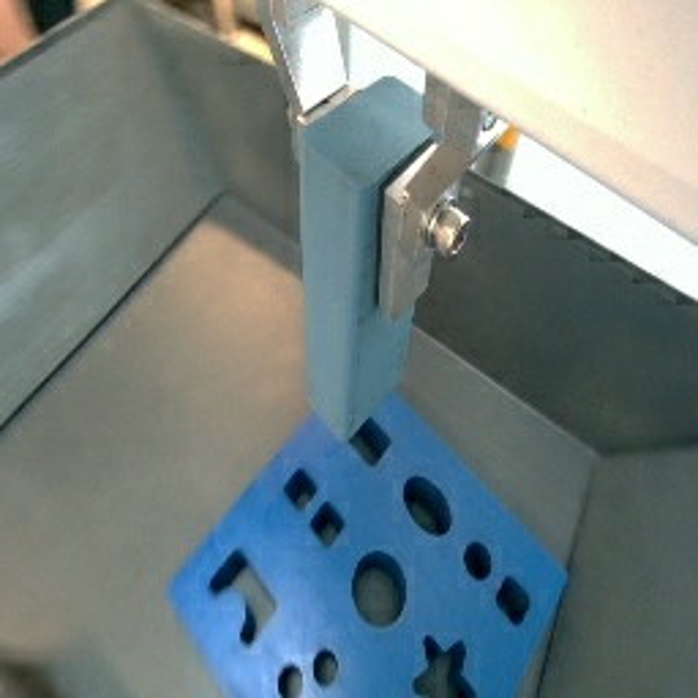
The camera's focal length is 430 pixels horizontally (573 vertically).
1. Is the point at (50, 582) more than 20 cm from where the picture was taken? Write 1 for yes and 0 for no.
1
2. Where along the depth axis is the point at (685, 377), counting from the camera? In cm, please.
35.3 cm.
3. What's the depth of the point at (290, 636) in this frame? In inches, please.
12.6 in.
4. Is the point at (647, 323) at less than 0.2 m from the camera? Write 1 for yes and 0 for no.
0
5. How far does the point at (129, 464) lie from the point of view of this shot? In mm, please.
425 mm.
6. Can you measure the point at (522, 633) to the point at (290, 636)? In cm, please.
17.6 cm.
